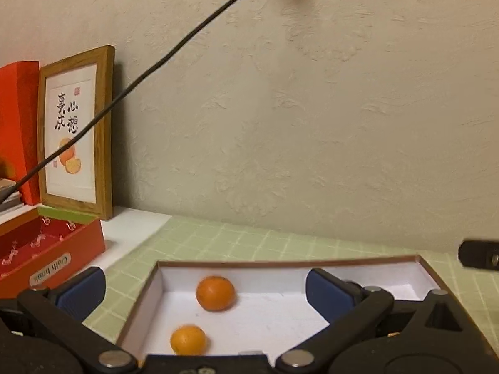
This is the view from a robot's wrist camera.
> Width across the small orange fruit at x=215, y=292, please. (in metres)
about 0.043 m
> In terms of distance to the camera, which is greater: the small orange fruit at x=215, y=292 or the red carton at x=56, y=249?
the red carton
